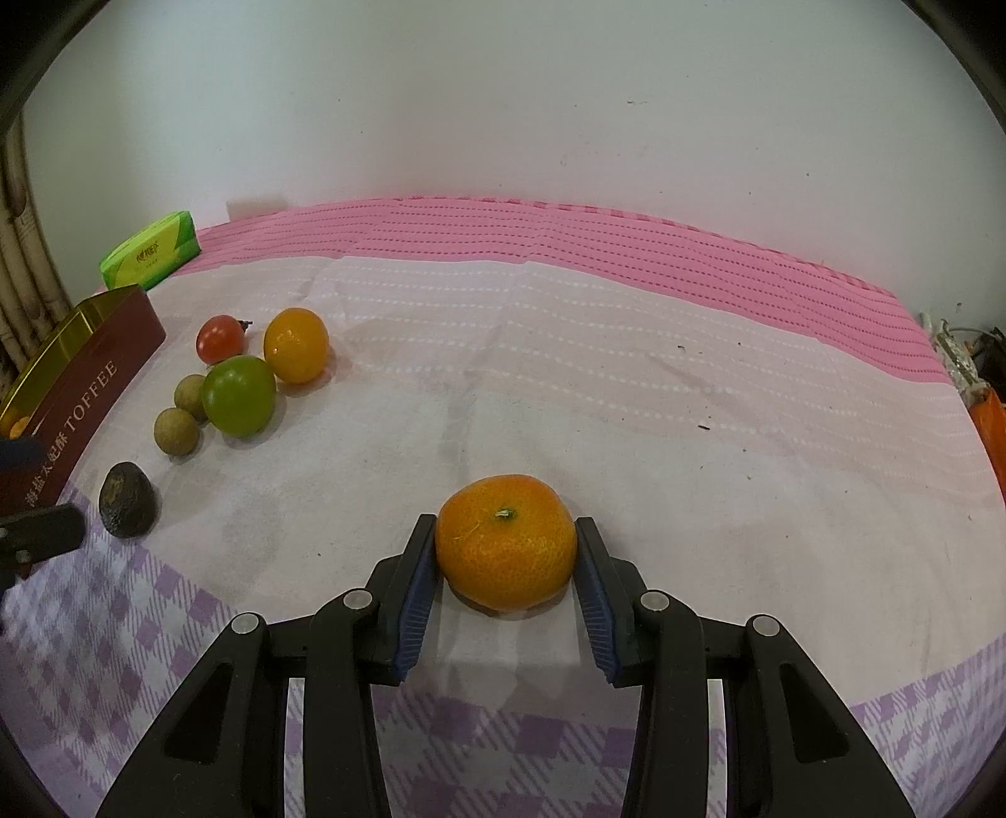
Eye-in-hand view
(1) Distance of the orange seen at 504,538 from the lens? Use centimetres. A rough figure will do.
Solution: 10 cm
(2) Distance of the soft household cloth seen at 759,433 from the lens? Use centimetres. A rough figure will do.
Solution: 16 cm
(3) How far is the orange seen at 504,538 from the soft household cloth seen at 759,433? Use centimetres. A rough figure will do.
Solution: 14 cm
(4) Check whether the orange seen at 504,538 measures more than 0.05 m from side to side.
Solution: no
